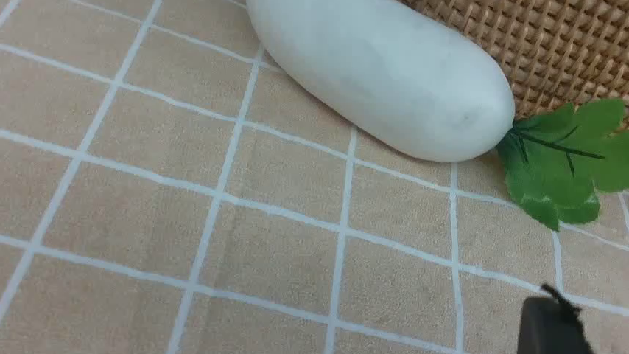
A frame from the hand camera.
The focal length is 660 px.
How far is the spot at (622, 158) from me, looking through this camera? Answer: 10.5 in
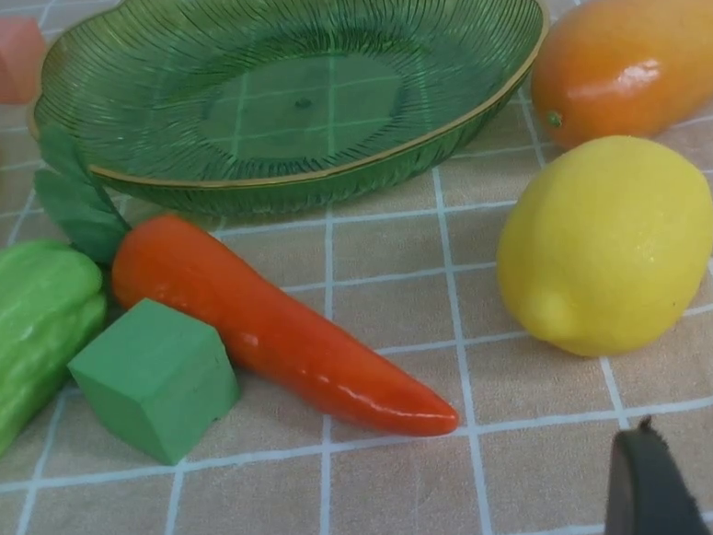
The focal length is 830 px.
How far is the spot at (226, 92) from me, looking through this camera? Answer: 17.9 in
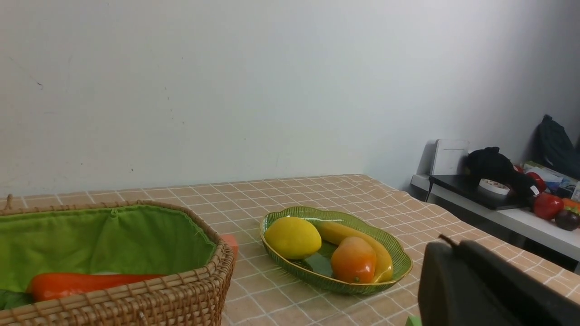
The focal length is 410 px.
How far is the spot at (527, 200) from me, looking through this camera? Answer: 50.4 in
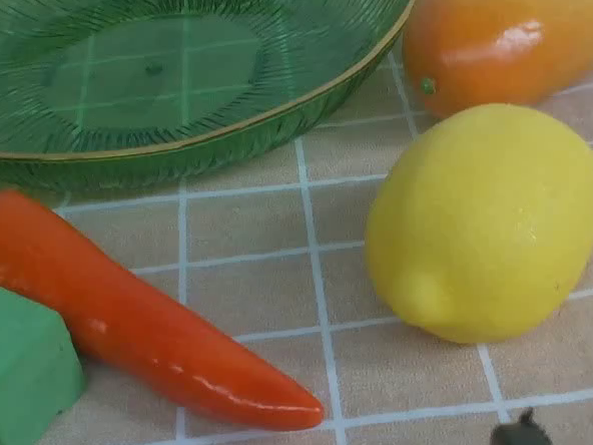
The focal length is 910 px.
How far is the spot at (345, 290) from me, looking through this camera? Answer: 12.1 in
